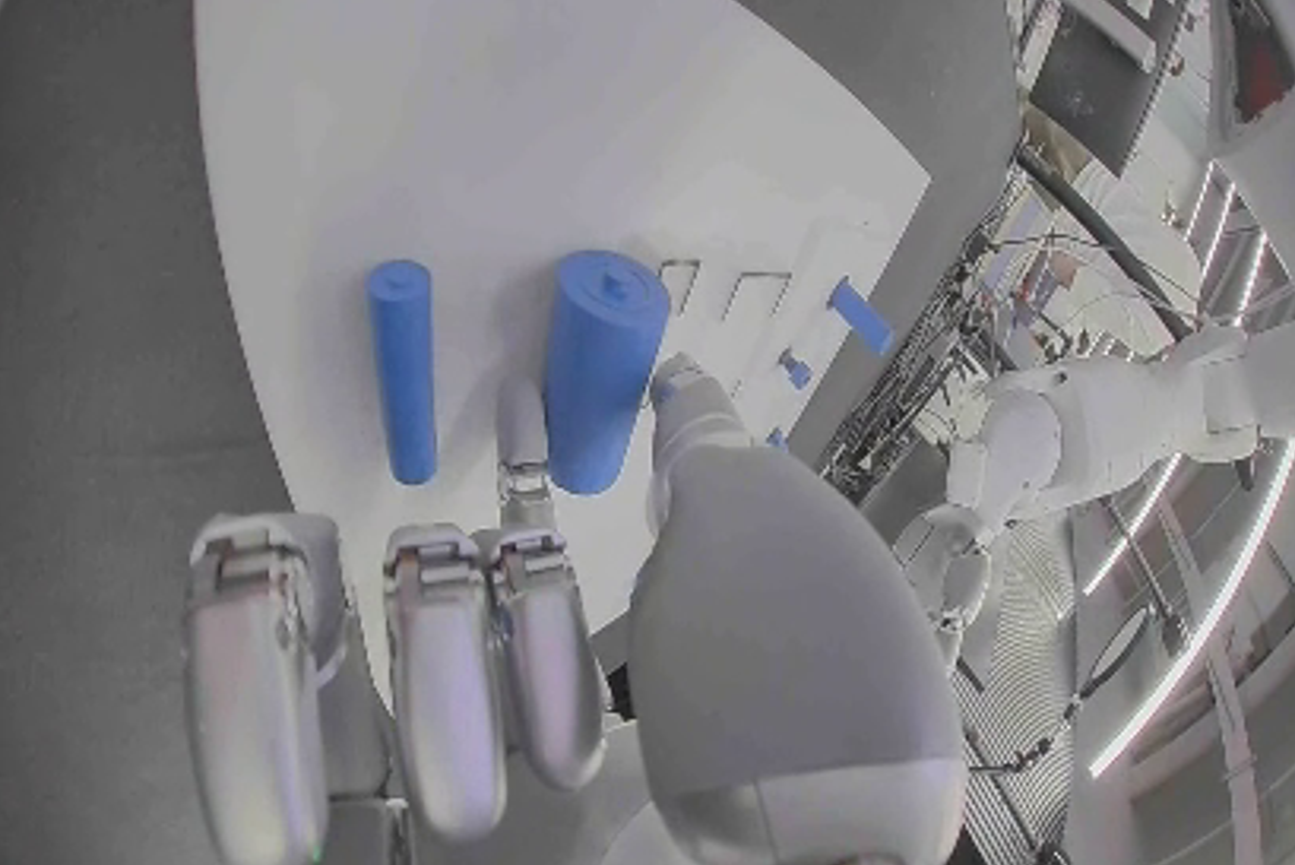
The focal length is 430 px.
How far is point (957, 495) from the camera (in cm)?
30.7
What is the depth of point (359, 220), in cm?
7.6
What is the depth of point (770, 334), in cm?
22.4
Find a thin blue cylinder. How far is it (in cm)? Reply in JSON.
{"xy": [403, 369], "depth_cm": 8.9}
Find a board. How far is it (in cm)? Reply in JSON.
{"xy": [422, 71], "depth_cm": 6.5}
